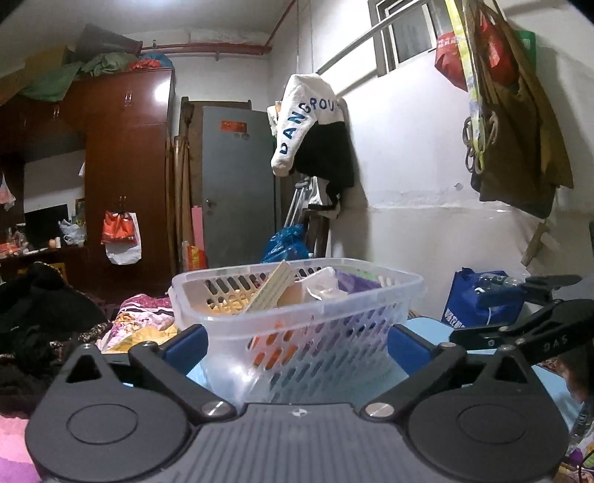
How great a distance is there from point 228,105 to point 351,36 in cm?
172.5

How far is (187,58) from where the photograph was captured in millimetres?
2258

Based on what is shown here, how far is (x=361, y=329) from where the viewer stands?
0.275 m

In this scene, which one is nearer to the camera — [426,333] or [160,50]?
[426,333]

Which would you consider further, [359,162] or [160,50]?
[160,50]

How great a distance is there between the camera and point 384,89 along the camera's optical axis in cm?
107.9

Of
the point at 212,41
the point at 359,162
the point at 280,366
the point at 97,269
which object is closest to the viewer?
the point at 280,366

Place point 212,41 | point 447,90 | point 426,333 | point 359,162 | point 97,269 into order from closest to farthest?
point 426,333 → point 447,90 → point 359,162 → point 97,269 → point 212,41

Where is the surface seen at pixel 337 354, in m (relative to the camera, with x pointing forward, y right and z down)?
(0.269, 0.041, 0.091)

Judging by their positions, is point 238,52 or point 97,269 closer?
point 97,269

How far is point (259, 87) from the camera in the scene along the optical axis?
2.624 metres

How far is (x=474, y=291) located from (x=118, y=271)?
243.9 centimetres

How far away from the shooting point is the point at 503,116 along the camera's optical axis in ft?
1.404

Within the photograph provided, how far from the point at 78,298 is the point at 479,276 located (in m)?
1.603

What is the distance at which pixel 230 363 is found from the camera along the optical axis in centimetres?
21.6

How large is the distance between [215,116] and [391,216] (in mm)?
2057

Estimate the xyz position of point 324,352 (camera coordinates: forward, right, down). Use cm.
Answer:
(25.8, 2.7, 8.5)

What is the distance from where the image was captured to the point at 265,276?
1.271 ft

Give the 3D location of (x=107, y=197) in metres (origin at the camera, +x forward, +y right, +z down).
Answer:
(1.872, -1.592, -0.563)

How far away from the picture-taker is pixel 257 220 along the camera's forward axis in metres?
2.724

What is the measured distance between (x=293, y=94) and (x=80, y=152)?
2.367 metres

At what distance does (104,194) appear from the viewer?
6.094 feet

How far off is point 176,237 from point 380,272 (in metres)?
2.341
